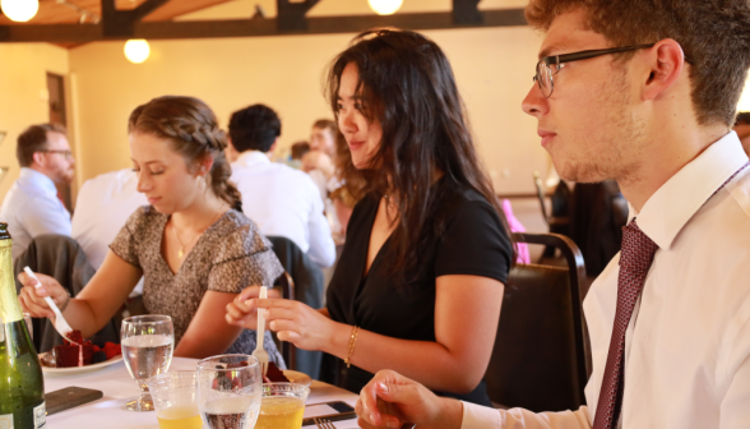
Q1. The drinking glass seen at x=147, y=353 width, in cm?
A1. 7.7 cm

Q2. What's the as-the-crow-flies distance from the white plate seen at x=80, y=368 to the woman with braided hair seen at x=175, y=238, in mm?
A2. 641 mm

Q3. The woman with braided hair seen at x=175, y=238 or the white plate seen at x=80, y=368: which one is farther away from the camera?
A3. the woman with braided hair

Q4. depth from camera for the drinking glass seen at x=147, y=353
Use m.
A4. 1.561 m

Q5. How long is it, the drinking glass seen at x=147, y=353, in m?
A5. 0.152 m

